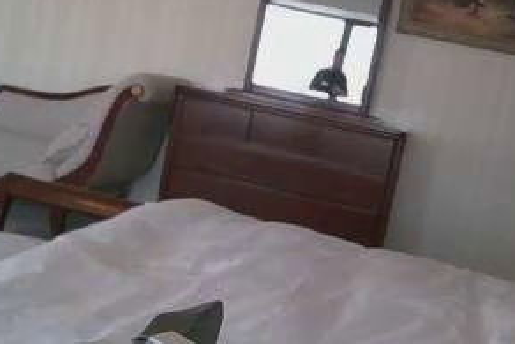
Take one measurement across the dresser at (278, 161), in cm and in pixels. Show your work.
Physical size ≈ 111.3 cm
Opposite edges: (169, 138), (394, 187)
Apparent size = √((394 - 169)² + (187 - 138)²) = 230 px
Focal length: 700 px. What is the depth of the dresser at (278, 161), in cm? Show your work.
Depth = focal length × physical size / apparent size = 700 × 111.3 / 230 = 338.7 cm
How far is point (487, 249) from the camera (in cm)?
375.4
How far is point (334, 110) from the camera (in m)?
3.725
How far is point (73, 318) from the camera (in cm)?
97.6
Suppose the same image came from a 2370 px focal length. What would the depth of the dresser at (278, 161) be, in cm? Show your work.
Depth = focal length × physical size / apparent size = 2370 × 111.3 / 230 = 1146.9 cm
